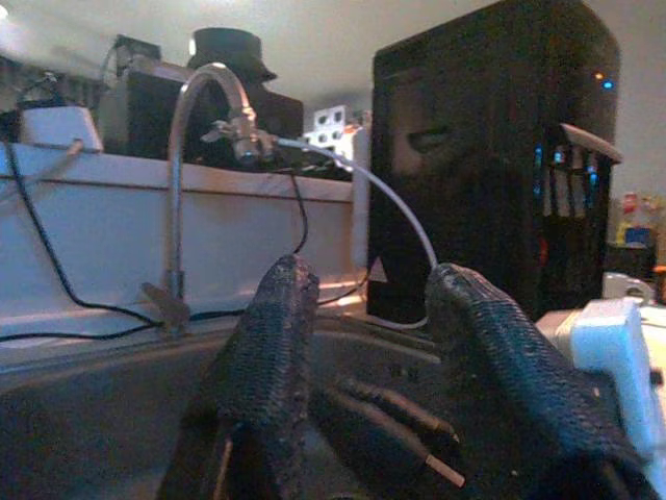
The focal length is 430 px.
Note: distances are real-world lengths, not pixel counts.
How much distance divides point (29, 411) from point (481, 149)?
0.581 meters

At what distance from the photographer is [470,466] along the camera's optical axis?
71 mm

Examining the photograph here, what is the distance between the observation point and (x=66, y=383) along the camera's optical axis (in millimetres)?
426

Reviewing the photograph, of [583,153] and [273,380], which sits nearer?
[273,380]

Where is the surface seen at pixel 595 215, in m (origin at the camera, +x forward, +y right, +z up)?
(0.626, 0.397, 0.057)

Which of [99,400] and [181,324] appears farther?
[181,324]

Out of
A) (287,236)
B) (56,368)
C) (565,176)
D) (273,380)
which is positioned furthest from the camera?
(287,236)

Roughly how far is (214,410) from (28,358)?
51.7cm

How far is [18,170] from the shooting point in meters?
0.461

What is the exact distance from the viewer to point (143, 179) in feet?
1.795

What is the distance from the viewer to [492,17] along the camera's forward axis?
1.727ft

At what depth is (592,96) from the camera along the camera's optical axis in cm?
56.2

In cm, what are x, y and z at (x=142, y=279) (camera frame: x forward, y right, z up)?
(56.0, -25.5, -3.6)

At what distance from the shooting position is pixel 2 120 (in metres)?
0.467

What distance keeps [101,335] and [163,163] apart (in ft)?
0.777

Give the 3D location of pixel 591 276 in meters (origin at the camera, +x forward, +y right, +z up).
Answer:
(0.640, 0.399, -0.036)

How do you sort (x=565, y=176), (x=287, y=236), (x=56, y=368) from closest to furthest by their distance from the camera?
1. (x=56, y=368)
2. (x=565, y=176)
3. (x=287, y=236)

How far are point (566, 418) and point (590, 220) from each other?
0.665 meters

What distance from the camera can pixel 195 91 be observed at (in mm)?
505

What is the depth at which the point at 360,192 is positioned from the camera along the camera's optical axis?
0.699m

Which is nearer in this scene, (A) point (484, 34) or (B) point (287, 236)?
(A) point (484, 34)

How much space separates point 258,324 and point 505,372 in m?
0.040

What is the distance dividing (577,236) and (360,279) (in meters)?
0.329
